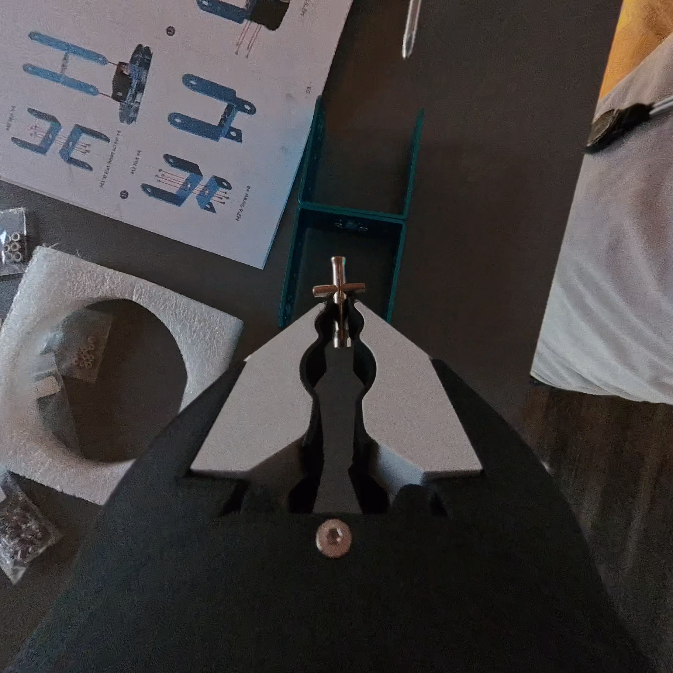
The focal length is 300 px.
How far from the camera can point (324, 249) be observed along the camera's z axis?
6.84 inches

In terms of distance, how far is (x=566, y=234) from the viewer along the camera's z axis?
0.21 metres

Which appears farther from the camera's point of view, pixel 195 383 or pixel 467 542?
pixel 195 383

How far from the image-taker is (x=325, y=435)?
0.563 feet

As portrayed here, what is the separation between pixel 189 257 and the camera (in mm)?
177

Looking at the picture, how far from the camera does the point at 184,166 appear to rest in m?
0.18

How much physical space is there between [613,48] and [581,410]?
5.192 feet

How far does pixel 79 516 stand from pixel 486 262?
0.909ft

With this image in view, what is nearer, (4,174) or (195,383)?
(195,383)

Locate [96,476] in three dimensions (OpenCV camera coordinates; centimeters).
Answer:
(-12.8, 7.5, 16.3)

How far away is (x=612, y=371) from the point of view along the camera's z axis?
210mm

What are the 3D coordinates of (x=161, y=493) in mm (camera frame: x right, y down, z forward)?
(-36, 32, 62)

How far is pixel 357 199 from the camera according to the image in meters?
0.17

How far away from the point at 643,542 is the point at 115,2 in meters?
1.95

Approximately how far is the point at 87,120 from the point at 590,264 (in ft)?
1.07

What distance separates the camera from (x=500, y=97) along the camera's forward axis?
0.17 m

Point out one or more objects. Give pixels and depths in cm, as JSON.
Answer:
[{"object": "open instruction booklet", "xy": [149, 92], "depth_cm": 17.5}, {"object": "teal metal H-shaped bracket", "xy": [351, 216], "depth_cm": 14.9}, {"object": "small silver cross-shaped wrench", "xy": [338, 288], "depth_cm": 14.7}]
